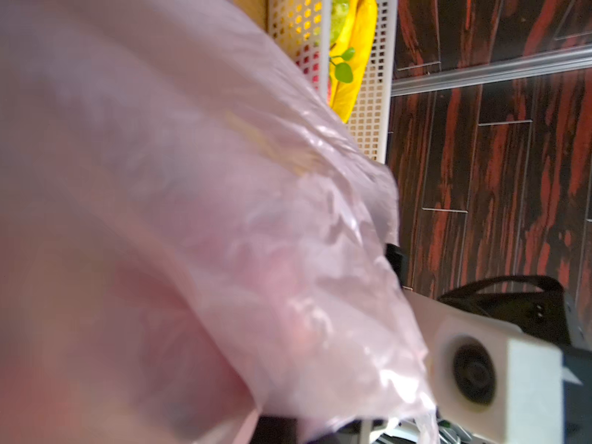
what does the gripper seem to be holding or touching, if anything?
can't tell, no gripper clearly visible
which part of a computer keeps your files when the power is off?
the storage drive, like an ssd or hard disk
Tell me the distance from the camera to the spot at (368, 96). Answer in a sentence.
The distance between the lens and the spot at (368, 96) is 45.1 cm.
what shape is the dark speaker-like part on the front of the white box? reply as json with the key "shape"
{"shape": "round"}
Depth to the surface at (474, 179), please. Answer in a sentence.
The camera sees the surface at (474, 179) at a depth of 68.5 cm.
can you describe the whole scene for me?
a shiny, translucent pinkish plastic bag fills much of the view, close to the camera and partly blurry. behind it there's a white basket with holes holding something yellow and green, and a white box with a round dark part on its front. the floor is dark with reddish streaks, and a metal strip runs across it.
